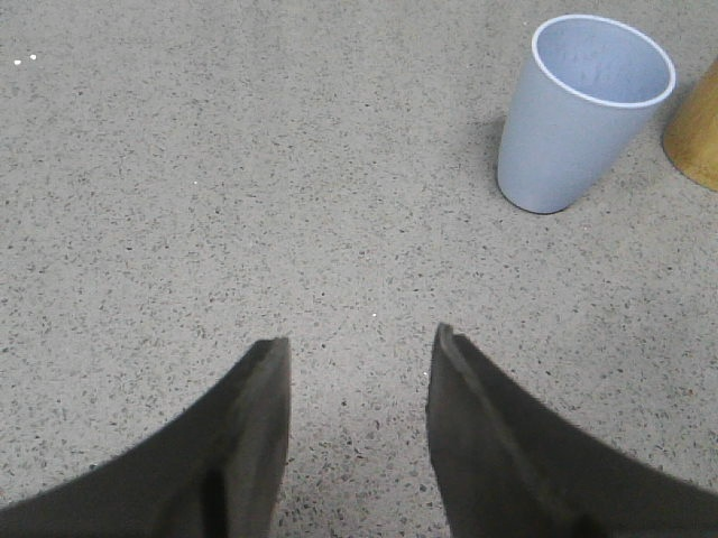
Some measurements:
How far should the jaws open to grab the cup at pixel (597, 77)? 7.0 cm.
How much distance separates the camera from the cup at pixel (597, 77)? 33.8 cm.
